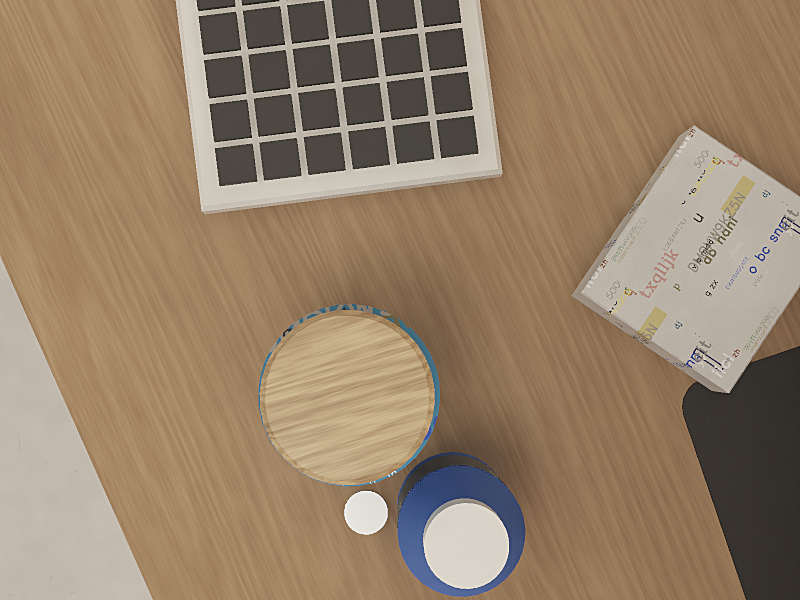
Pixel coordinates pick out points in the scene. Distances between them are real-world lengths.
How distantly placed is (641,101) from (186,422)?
0.24 m

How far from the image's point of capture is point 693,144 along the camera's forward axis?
0.49 metres

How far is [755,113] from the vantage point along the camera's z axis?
522mm

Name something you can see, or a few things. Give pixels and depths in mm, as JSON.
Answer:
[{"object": "coin", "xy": [366, 512], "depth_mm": 512}, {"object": "jar", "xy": [349, 395], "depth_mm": 386}]

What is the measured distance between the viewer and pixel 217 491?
0.51 m

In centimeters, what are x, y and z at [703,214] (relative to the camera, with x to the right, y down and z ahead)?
(12.6, -3.5, 49.1)

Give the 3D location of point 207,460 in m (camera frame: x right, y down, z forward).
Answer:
(-0.084, 0.070, 0.514)

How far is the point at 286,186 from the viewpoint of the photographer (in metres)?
0.51

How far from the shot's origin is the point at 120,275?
517 mm

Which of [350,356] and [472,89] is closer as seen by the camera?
[350,356]

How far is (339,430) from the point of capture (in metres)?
0.39

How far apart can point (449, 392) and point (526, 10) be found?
17.2cm

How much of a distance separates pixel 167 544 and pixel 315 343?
17.2 cm

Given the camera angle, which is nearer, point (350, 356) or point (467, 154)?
point (350, 356)

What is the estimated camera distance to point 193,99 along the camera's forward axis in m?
0.51

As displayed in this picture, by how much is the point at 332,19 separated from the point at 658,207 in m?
0.16

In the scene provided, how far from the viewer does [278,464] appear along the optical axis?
1.687 feet
